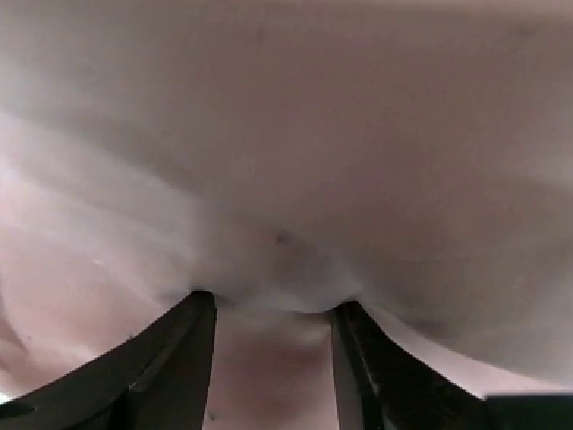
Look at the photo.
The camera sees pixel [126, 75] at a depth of 11.6 cm.
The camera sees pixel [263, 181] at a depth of 12.3 cm.
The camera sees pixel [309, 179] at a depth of 11.9 cm.
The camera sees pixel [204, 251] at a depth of 13.7 cm.
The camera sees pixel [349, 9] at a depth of 9.5 cm.
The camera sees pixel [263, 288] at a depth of 13.9 cm.
